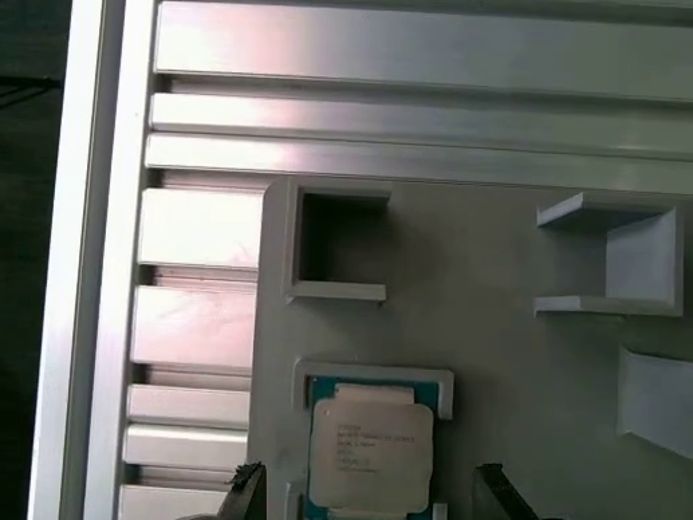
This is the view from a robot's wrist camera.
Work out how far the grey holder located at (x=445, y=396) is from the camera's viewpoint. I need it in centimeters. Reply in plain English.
The grey holder located at (x=445, y=396) is at a depth of 19.1 centimeters.
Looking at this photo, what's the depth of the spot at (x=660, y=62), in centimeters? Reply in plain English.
The camera sees the spot at (x=660, y=62) at a depth of 22.0 centimeters.
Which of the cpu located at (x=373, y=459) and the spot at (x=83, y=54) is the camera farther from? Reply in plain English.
As for the cpu located at (x=373, y=459) and the spot at (x=83, y=54), the farther away is the spot at (x=83, y=54).
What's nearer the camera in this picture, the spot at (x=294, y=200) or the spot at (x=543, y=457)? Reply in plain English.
Of the spot at (x=294, y=200) and the spot at (x=543, y=457), the shallower in depth is the spot at (x=294, y=200).
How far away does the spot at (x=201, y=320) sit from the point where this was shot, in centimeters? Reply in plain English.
Measured from the camera, the spot at (x=201, y=320) is 21.2 centimeters away.
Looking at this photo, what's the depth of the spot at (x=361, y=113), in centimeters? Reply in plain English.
The z-distance from the camera to the spot at (x=361, y=113) is 21.9 centimeters.
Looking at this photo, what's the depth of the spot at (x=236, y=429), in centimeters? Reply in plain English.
The camera sees the spot at (x=236, y=429) at a depth of 21.0 centimeters.
